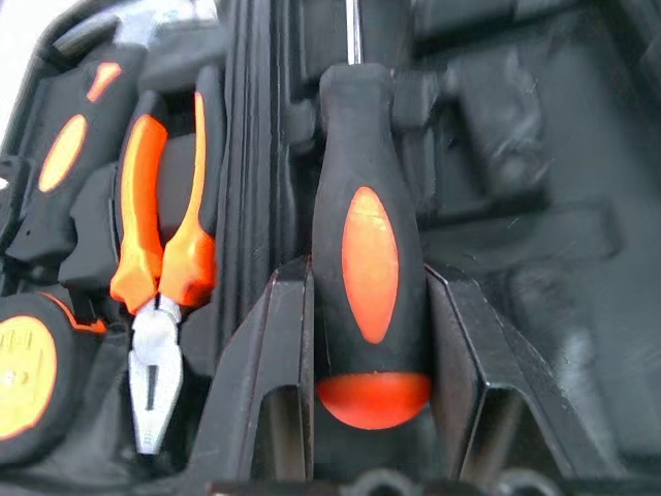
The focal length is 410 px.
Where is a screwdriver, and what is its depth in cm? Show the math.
Pixel: (368, 269)
Edge pixels: (314, 217), (414, 212)
Size in pixels = √((414 - 314)² + (217 - 212)²) = 100 px
Real size ≈ 2.1 cm
Distance from the camera = focal length · real size / size in pixels = 410 · 2.1 / 100 = 8.6 cm
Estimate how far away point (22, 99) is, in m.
0.211
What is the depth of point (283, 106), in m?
0.153
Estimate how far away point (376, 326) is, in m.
0.075
